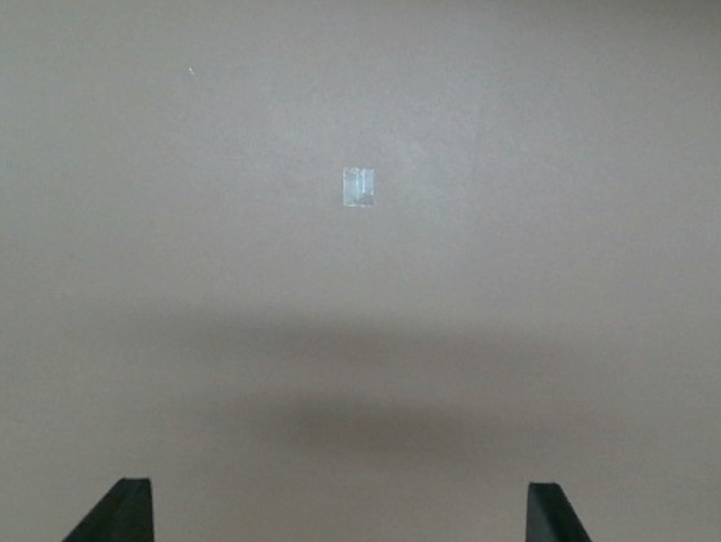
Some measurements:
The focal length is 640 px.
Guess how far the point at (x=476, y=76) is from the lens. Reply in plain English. 49.4 centimetres from the camera.
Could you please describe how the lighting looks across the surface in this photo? The lighting is dim and uneven, with soft, blurry shadows across the lower part of the surface.
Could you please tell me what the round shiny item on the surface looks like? It's actually roughly rectangular, pale and shiny.
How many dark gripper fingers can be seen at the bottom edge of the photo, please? There are two dark gripper fingers at the bottom edge.
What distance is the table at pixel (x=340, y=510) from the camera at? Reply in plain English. About 52.2 centimetres from the camera.
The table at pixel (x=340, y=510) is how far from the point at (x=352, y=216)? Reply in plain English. roughly 23.9 centimetres
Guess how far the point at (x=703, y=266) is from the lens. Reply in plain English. Its depth is about 49.8 centimetres.
